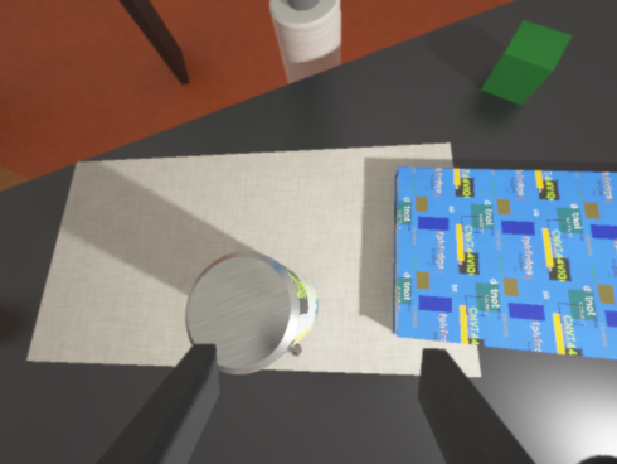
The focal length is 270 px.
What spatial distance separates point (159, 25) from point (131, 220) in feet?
5.245

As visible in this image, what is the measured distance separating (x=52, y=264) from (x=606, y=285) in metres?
0.540

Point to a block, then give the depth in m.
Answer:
[525,62], 0.249 m

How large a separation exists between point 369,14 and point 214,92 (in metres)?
0.998

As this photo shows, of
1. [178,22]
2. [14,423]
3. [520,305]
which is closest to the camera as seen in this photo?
[520,305]

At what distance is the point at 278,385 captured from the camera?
24.8cm

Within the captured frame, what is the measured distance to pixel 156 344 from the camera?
271 mm

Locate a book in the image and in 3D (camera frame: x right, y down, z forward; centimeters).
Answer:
[516, 260], at (18.0, 2.5, 22.8)

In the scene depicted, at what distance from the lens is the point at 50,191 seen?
0.335 metres

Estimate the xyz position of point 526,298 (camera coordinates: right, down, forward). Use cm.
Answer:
(18.2, 5.5, 22.0)

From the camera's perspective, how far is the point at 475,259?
9.16 inches

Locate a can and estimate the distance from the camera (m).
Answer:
[249,310], 0.146 m

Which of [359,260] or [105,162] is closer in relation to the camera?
[359,260]

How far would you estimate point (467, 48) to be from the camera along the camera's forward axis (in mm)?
312

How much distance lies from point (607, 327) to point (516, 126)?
201 mm

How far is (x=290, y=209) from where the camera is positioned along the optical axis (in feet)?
0.948

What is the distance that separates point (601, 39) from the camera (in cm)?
29.3

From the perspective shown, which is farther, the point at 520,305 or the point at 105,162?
the point at 105,162

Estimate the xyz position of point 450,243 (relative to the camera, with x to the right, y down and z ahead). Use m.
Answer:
(0.127, 0.011, 0.239)

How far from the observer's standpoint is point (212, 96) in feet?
5.050
